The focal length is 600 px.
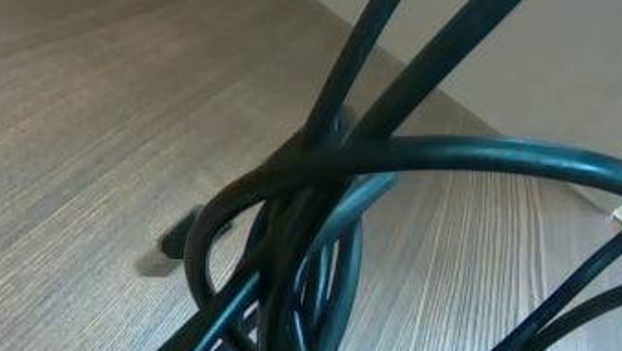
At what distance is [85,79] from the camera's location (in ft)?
1.609

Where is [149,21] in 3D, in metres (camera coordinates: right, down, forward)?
(-0.164, -0.156, 0.605)

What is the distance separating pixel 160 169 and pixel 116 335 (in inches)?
6.03

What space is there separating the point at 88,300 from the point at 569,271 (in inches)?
22.43

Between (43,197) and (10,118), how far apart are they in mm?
74

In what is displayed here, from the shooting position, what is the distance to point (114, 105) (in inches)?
19.20

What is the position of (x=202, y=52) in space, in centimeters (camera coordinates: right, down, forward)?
(-11.2, -12.6, 61.6)

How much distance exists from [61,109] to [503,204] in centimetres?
52.0

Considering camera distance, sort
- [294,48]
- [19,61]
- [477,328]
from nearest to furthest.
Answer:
[19,61], [477,328], [294,48]

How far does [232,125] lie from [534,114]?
0.505 metres

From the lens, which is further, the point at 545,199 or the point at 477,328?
the point at 545,199

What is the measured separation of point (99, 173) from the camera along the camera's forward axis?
0.427 metres

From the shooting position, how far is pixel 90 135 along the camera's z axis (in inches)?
17.70

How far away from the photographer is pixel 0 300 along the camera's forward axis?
323 millimetres

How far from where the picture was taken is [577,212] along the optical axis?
0.845 meters

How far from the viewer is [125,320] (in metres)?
0.355

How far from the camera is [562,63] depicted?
2.696 feet

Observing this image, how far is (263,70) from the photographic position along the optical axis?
0.655m

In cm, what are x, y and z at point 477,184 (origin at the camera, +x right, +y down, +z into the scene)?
(20.5, 1.2, 73.9)

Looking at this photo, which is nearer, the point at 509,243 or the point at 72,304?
the point at 72,304

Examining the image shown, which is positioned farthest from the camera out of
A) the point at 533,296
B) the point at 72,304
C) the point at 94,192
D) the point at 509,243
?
the point at 509,243

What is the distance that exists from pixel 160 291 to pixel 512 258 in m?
0.422

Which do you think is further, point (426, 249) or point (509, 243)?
point (509, 243)
